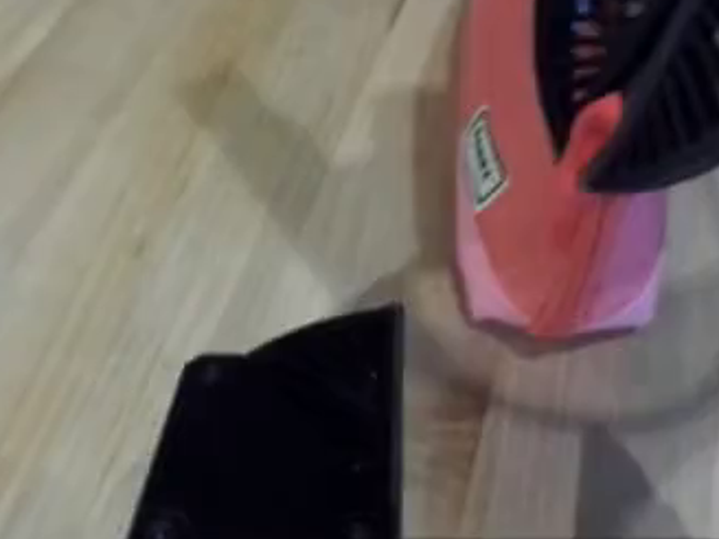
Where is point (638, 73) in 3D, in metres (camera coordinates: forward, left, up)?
(0.210, -0.075, 0.053)

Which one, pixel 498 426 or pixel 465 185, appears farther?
pixel 465 185

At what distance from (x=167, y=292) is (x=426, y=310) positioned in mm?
99

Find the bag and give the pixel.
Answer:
(555, 257)

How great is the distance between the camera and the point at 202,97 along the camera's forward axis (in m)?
0.351

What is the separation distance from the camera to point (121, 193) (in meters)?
0.323

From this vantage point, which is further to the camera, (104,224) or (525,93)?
(104,224)

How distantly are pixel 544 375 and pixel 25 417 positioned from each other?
0.188 m

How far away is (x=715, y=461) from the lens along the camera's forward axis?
30.1 cm

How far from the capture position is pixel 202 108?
0.348 m

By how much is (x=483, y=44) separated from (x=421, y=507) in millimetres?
180

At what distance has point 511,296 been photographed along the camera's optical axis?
0.301 meters

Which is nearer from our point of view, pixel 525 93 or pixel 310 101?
pixel 525 93

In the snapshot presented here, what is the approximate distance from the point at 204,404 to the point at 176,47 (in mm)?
259

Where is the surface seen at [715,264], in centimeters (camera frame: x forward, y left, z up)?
(34.5, -15.8, 0.2)

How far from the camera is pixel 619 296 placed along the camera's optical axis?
0.928 ft

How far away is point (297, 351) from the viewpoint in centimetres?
15.4

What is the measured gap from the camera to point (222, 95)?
0.354 metres

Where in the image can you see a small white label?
(487, 161)
